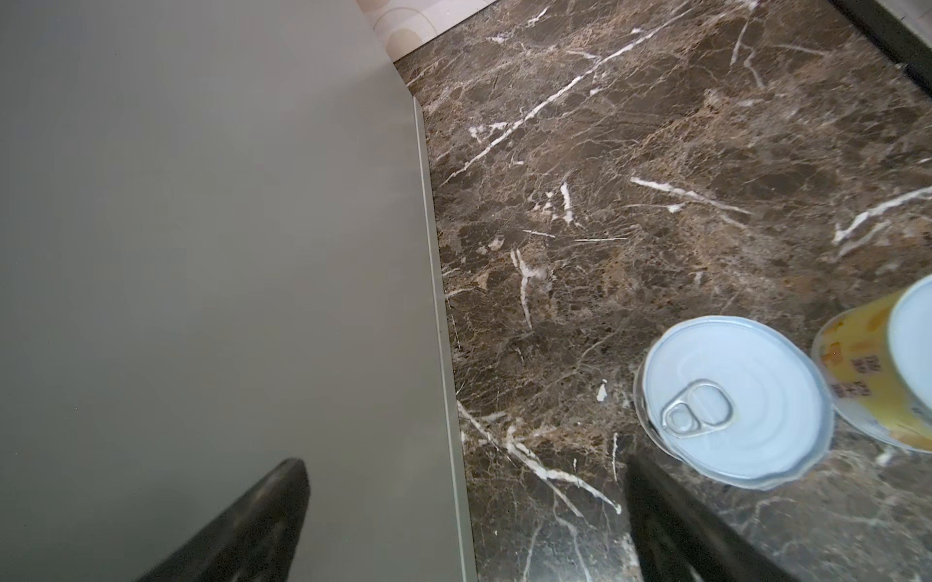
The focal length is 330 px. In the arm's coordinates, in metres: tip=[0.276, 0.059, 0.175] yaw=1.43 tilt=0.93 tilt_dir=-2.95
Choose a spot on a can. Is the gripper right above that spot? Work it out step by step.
Can: pixel (733, 396)
Spot straight below the gripper: (552, 448)
Gap right in the picture ≈ 0.098 m
Gap up in the picture ≈ 0.025 m
Picture right, in the arm's axes = (cos(yaw), sin(yaw)) = (cos(1.43), sin(1.43)) = (0.140, 0.990)
Picture up, in the arm's axes = (-sin(yaw), cos(yaw)) = (-0.990, 0.140)
Move = gap right * picture right + gap up * picture up = 0.098 * (0.140, 0.990) + 0.025 * (-0.990, 0.140) = (-0.011, 0.101) m
Goal = tip + move = (0.276, 0.059) + (-0.011, 0.101) = (0.265, 0.160) m
Distance to move = sqrt((-0.011)^2 + 0.101^2) = 0.102 m
Lined up (within 0.02 m)? 0.102 >= 0.02, so no
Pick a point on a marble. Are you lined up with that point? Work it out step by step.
Marble: pixel (665, 148)
Spot straight below the gripper: (552, 448)
Gap right in the picture ≈ 0.116 m
Gap up in the picture ≈ 0.215 m
Picture right, in the arm's axes = (cos(yaw), sin(yaw)) = (cos(1.43), sin(1.43)) = (0.140, 0.990)
Picture up, in the arm's axes = (-sin(yaw), cos(yaw)) = (-0.990, 0.140)
Move = gap right * picture right + gap up * picture up = 0.116 * (0.140, 0.990) + 0.215 * (-0.990, 0.140) = (-0.197, 0.145) m
Goal = tip + move = (0.276, 0.059) + (-0.197, 0.145) = (0.079, 0.204) m
Distance to move = sqrt((-0.197)^2 + 0.145^2) = 0.245 m
Lined up (within 0.02 m)? 0.245 >= 0.02, so no
